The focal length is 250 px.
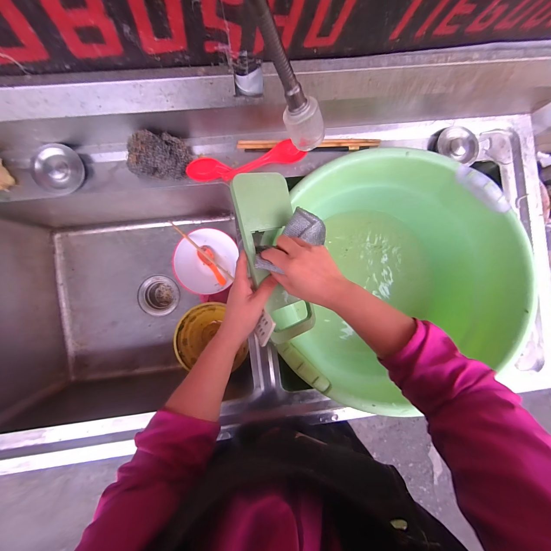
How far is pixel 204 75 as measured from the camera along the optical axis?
0.351m

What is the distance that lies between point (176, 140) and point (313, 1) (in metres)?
0.264

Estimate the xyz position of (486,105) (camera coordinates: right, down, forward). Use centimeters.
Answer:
(39.7, -32.0, 46.8)

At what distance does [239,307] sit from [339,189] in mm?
319

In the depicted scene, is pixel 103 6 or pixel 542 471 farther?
pixel 103 6

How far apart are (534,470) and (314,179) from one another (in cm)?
44.2

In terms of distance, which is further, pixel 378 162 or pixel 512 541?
pixel 378 162

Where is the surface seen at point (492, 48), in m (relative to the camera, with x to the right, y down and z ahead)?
(0.333, -0.348, 0.382)

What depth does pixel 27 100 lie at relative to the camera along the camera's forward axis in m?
0.341

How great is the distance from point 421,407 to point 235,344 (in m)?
0.250

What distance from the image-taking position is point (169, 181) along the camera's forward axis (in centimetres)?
45.3

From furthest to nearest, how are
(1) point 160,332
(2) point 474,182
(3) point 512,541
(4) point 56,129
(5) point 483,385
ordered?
(1) point 160,332, (2) point 474,182, (4) point 56,129, (5) point 483,385, (3) point 512,541

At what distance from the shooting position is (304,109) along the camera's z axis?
26.2cm

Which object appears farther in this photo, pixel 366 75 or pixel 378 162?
pixel 378 162

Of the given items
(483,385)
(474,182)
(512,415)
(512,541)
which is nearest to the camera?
(512,541)

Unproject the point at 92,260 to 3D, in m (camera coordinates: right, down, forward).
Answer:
(-0.504, -0.042, 0.684)

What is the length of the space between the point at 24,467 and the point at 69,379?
0.242m

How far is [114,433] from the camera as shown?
45.2cm

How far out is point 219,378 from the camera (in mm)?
350

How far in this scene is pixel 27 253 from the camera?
1.921 feet

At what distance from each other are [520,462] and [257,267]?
13.20 inches

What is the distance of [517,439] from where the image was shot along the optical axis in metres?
0.213

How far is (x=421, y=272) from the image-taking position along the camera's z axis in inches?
24.25
